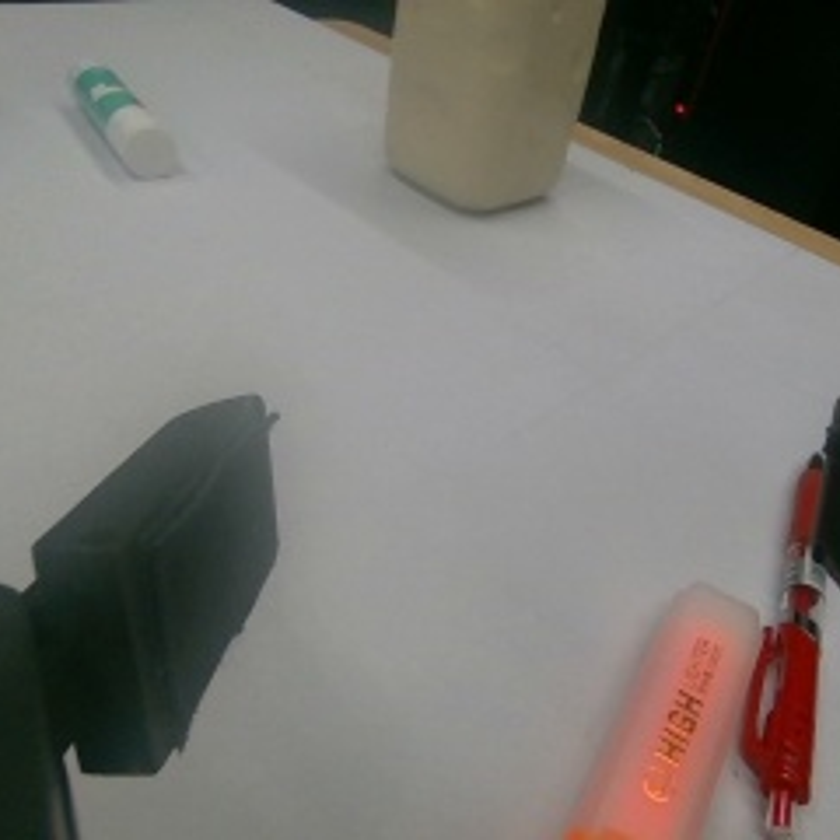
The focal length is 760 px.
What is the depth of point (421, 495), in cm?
23.4
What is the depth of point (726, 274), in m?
0.40
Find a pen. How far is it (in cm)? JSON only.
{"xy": [792, 645], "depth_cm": 20.0}
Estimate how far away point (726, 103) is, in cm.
184.7
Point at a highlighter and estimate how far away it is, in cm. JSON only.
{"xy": [666, 715], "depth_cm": 17.3}
